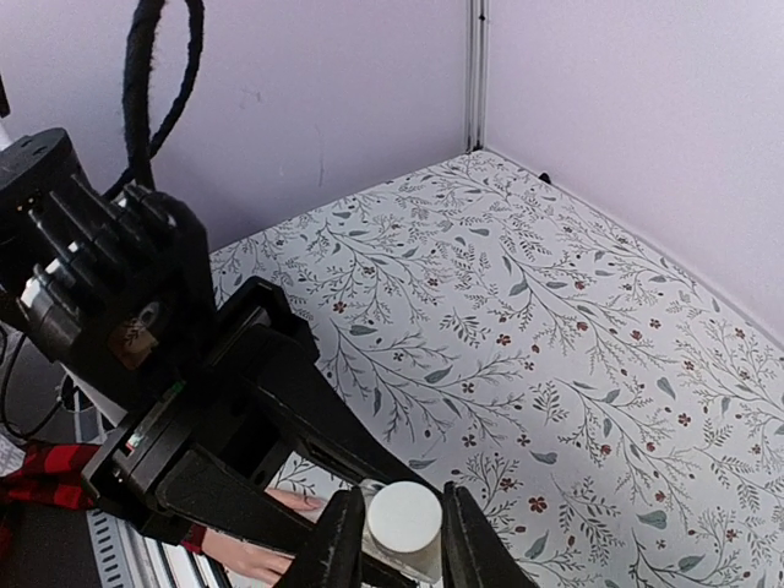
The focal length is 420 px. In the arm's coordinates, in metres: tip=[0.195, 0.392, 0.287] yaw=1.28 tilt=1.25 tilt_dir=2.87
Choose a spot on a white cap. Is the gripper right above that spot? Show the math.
White cap: at (404, 513)
Where the gripper would land: (399, 505)
Error right in the picture ≈ 0.002 m
Error up in the picture ≈ -0.007 m
Picture right, in the arm's axes = (cos(yaw), sin(yaw)) = (cos(1.28), sin(1.28)) = (0.287, 0.958)
Picture up, in the arm's axes = (-sin(yaw), cos(yaw)) = (-0.958, 0.287)
Move = error right × picture right + error up × picture up = 0.002 × (0.287, 0.958) + (-0.007) × (-0.958, 0.287) = (0.007, 0.000) m
Goal = tip + move = (0.195, 0.392) + (0.007, 0.000) = (0.202, 0.392) m
Distance to move = √(0.007² + 0.000²) = 0.007 m
Lined up (within 0.02 m)? 0.007 < 0.02, so yes
